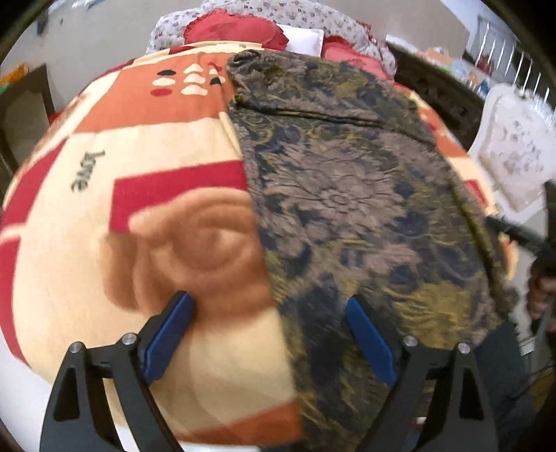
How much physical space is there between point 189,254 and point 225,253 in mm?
22

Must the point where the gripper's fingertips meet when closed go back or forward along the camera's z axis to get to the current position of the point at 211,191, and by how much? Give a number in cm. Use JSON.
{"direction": "forward", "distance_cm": 2.1}

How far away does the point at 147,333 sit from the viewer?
71mm

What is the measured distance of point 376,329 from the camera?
7.5 centimetres

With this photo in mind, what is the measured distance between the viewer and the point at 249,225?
140mm

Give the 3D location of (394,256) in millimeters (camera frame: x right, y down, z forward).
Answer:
(92, 14, 137)

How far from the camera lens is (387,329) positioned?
74mm

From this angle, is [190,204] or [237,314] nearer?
[237,314]

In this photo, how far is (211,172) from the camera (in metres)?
0.16

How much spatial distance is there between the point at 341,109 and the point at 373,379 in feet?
1.11

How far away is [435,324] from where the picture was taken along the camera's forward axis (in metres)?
0.11

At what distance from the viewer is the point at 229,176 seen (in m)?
0.16

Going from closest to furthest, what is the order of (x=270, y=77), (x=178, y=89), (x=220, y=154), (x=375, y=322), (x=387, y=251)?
1. (x=375, y=322)
2. (x=387, y=251)
3. (x=220, y=154)
4. (x=178, y=89)
5. (x=270, y=77)

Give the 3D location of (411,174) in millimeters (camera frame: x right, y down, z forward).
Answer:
(172, -76, 206)

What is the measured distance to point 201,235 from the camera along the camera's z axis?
0.425 feet

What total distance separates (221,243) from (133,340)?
0.256 feet

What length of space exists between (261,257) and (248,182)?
0.06m

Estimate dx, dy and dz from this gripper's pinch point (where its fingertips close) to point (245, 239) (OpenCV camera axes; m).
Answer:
(-0.015, -0.034, 0.003)

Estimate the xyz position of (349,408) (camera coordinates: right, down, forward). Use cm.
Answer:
(4.2, 8.8, 7.8)

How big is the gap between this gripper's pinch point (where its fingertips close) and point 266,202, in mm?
59

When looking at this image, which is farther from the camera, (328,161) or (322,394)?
(328,161)

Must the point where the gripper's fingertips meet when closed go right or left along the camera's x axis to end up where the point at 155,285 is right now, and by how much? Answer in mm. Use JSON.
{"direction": "left", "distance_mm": 63}

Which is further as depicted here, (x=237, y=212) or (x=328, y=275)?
(x=237, y=212)

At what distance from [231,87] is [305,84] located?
12.7cm

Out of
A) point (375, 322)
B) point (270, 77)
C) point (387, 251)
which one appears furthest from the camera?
point (270, 77)

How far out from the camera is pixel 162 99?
211 millimetres

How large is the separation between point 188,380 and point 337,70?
1.640ft
